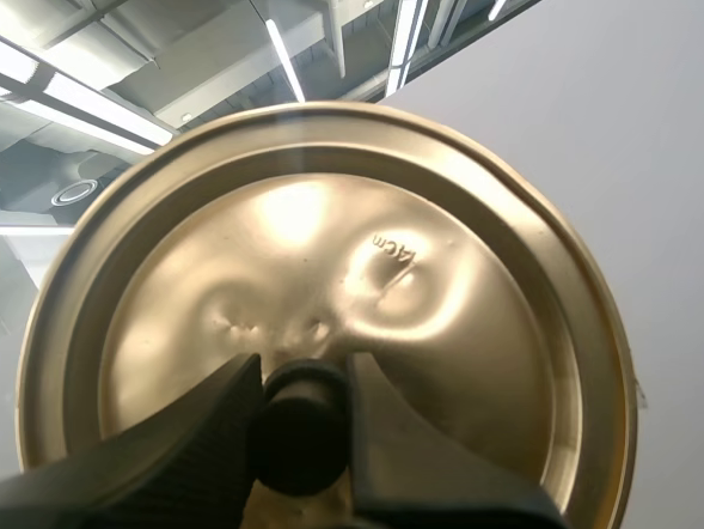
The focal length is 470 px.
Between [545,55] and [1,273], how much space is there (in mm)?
3472

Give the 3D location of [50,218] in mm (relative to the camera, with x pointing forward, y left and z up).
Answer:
(3417, 2231, 341)

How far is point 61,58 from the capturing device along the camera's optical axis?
2.502 metres

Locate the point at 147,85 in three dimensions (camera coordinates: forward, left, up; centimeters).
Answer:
(305.4, 135.8, 118.9)

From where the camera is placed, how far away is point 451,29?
378.4 centimetres

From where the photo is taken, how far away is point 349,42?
3.981 meters

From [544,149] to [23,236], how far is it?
361.2cm

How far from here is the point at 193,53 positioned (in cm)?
294.8

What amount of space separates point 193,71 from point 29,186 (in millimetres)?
1391

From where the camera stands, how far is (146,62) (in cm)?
284.3

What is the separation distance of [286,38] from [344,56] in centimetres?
89.4

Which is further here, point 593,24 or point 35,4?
point 35,4

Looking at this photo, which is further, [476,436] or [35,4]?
[35,4]

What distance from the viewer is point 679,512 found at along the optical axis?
386 millimetres

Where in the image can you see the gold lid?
[323,260]

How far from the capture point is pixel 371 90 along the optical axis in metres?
3.969

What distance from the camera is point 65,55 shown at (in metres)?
2.500

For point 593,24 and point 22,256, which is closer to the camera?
point 593,24
